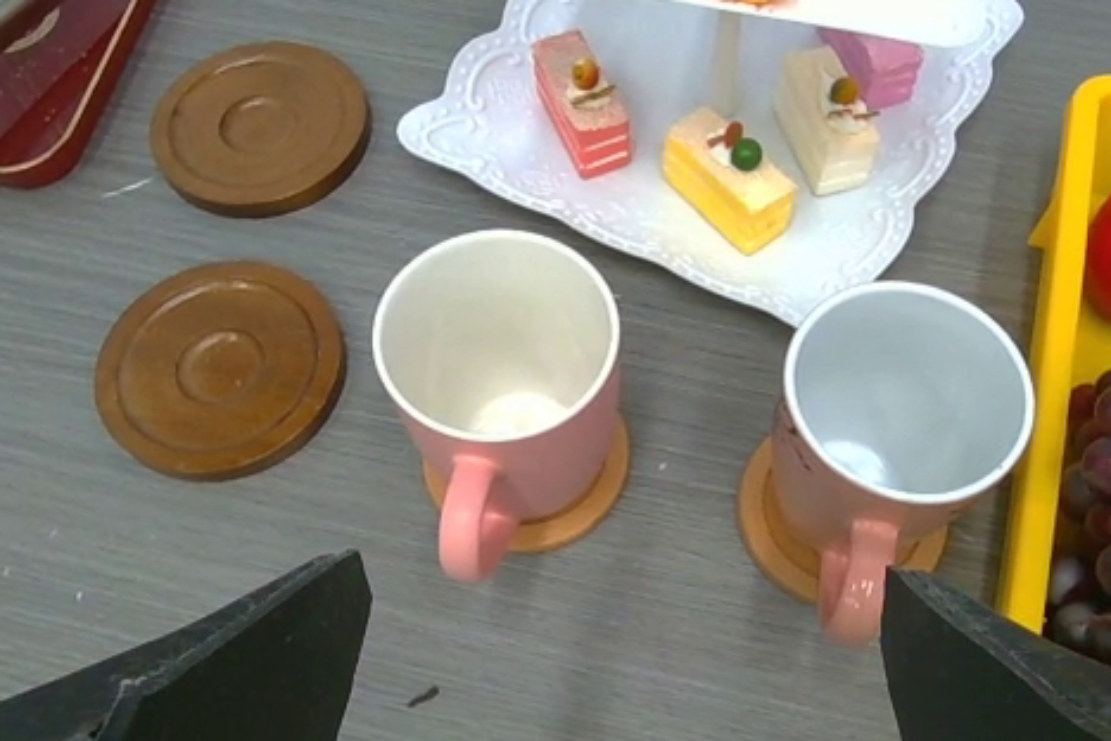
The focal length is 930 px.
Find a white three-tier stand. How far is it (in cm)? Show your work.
Position in the image: (675, 48)
Edge pixels: (407, 114), (967, 114)
Span in pixels = 967 - 407 = 560 px
Physical span ≈ 27.9 cm
Distance = focal length × physical span / span in pixels = 930 × 27.9 / 560 = 46.3 cm
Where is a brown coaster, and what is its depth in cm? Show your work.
Position in the image: (221, 369)
Edge pixels: (108, 427), (334, 315)
Span in pixels = √((334 - 108)² + (427 - 315)²) = 252 px
Physical span ≈ 10.8 cm
Distance = focal length × physical span / span in pixels = 930 × 10.8 / 252 = 39.9 cm
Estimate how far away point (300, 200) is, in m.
0.46
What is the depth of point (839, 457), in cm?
39.1
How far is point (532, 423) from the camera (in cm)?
40.8
